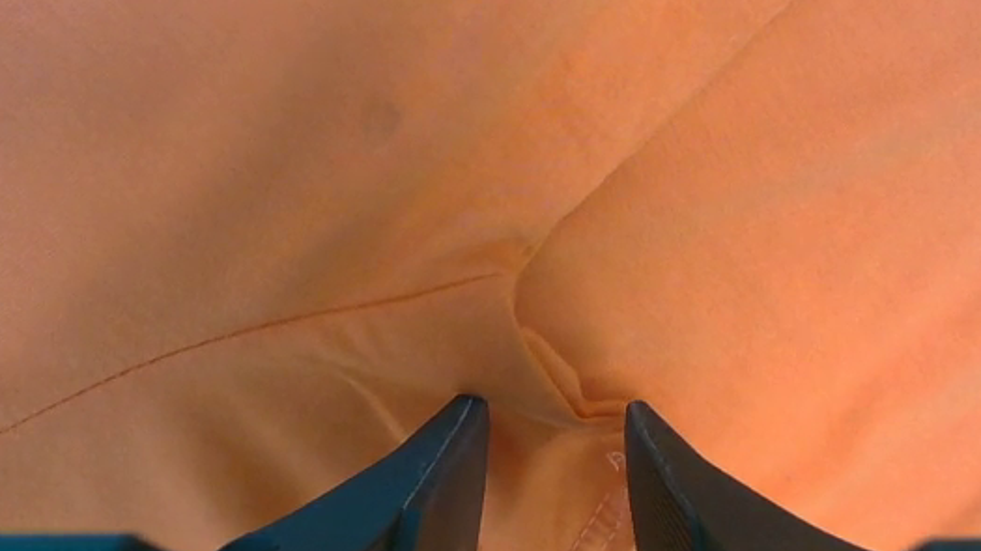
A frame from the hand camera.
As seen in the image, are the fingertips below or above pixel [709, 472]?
In the image, the fingertips are above pixel [709, 472].
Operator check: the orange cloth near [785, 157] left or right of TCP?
Confirmed: right.
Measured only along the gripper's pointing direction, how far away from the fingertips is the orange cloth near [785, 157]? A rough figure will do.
Something like 0.04 m.
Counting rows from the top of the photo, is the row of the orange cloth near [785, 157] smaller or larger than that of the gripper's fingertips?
The row number is smaller for the orange cloth near [785, 157].
